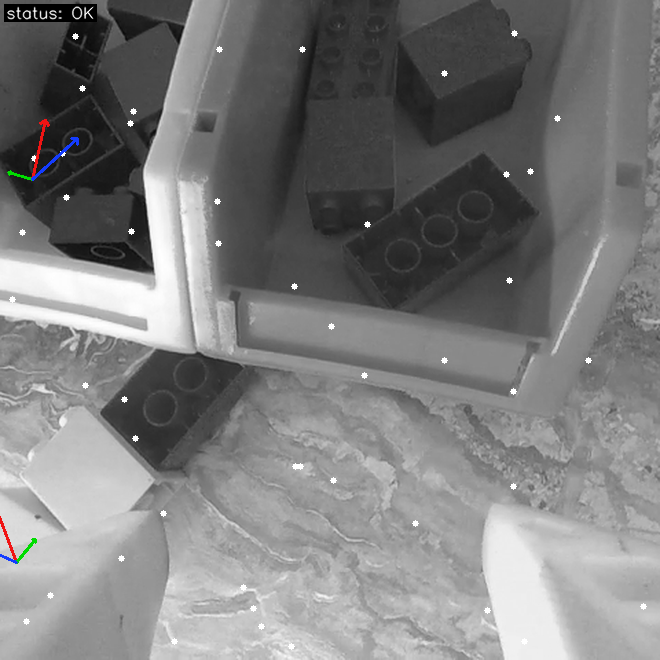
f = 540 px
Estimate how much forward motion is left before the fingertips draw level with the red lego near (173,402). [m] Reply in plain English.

About 0.095 m along the axis.

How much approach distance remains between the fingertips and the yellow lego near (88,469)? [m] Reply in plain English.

About 0.073 m along the axis.

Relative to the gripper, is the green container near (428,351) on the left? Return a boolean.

False

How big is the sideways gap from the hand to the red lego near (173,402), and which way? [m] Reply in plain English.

About 0.053 m left.

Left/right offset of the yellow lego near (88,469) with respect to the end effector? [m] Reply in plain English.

That's 0.078 m left.

